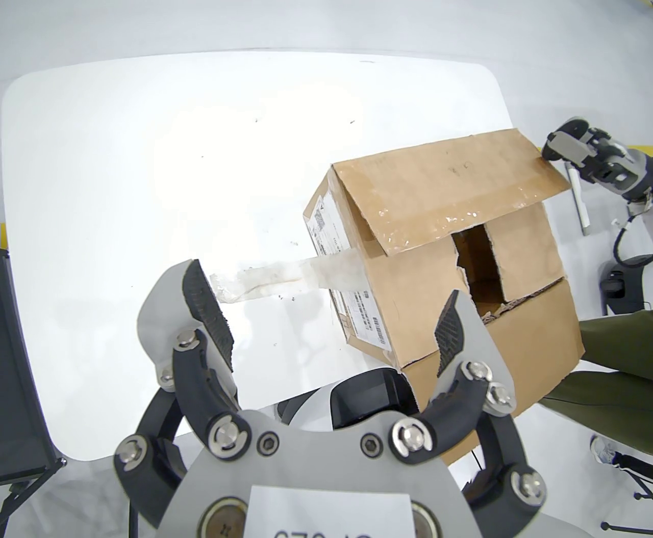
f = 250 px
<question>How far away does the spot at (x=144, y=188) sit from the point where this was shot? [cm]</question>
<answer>35.6 cm</answer>
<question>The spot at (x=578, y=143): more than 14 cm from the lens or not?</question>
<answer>yes</answer>
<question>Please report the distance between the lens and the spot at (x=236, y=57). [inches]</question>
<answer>16.0 in</answer>
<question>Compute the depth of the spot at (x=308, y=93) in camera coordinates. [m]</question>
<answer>0.437 m</answer>
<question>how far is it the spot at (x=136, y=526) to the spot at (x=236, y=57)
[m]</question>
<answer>1.184 m</answer>
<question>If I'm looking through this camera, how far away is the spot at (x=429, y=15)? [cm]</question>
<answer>132.2 cm</answer>
